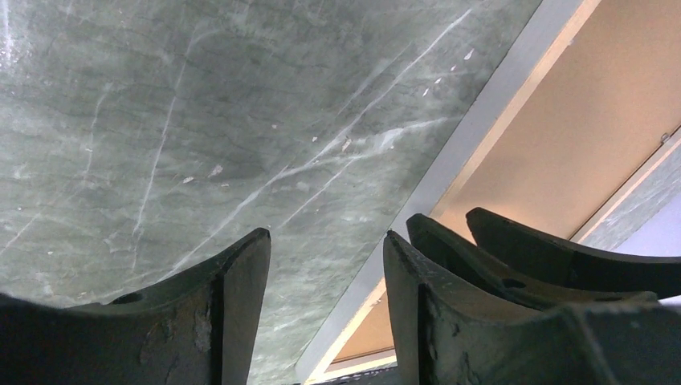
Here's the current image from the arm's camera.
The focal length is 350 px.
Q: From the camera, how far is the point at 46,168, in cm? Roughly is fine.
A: Approximately 13 cm.
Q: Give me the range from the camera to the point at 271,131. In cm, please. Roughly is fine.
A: Approximately 16 cm.
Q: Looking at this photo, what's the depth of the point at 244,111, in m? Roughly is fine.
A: Approximately 0.15 m.
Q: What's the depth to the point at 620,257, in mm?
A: Approximately 164 mm.
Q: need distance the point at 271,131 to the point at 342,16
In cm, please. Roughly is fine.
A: Approximately 6 cm.
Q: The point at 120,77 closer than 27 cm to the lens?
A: Yes.
